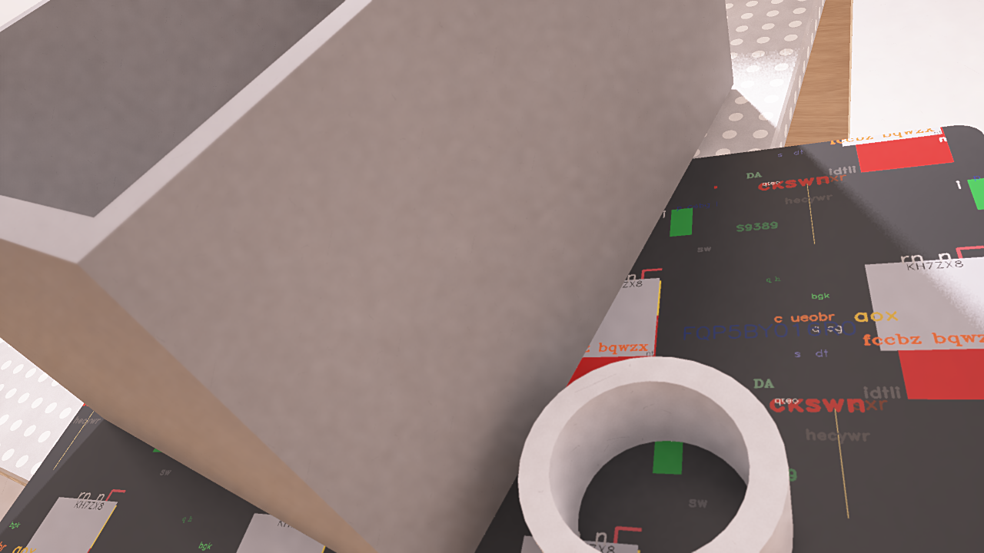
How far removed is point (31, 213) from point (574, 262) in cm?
23.1

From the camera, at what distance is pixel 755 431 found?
0.848 ft

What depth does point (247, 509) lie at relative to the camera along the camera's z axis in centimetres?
37.4

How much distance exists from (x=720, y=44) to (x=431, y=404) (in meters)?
0.334

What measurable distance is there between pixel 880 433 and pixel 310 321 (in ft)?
0.786

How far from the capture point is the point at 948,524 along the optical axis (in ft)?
0.850

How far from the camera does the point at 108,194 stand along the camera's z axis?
0.435m

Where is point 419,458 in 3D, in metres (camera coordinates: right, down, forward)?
(-0.028, 0.071, 0.269)

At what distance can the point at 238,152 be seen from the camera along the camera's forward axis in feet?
0.600

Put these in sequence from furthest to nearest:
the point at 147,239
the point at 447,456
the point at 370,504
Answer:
the point at 447,456 > the point at 370,504 > the point at 147,239

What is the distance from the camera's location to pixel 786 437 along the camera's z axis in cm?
30.3

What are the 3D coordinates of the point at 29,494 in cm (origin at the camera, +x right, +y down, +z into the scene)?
(-29.6, 14.0, 44.1)

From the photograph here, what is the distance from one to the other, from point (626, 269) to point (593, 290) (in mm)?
40

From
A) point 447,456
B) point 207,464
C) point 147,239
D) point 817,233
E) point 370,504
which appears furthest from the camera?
point 817,233

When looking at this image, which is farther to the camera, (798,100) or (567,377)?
(798,100)

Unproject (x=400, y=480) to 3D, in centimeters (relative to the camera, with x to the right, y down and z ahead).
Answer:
(-3.5, 7.8, 26.2)

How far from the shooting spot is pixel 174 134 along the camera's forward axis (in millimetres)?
463

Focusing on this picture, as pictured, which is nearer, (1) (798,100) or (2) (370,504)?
(2) (370,504)

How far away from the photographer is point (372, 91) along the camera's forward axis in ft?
0.714

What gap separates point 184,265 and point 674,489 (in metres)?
0.226

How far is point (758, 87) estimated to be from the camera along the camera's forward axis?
1.606ft

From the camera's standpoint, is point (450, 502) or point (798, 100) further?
point (798, 100)

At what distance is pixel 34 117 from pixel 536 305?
31.1 centimetres
